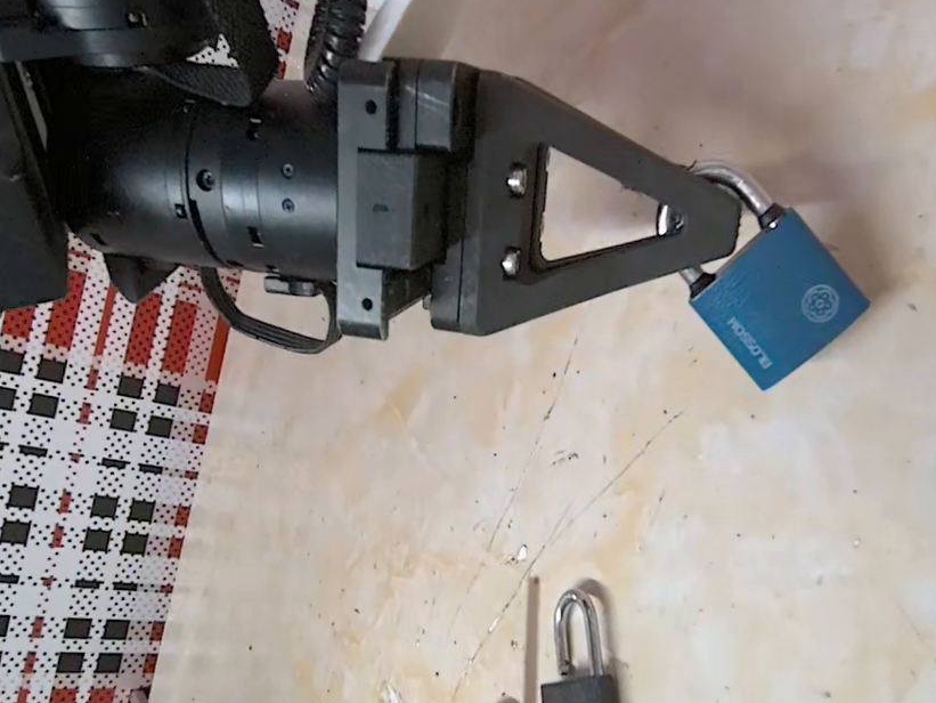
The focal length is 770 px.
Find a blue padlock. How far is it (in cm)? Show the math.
Location: (779, 309)
Edge pixels: (695, 310), (801, 220)
Apparent span = √((801 - 695)² + (310 - 220)²) = 139 px
Real span ≈ 3.8 cm
Depth = focal length × real span / apparent span = 770 × 3.8 / 139 = 21.1 cm
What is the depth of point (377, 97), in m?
0.182
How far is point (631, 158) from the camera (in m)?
0.209
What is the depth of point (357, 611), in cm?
43.6
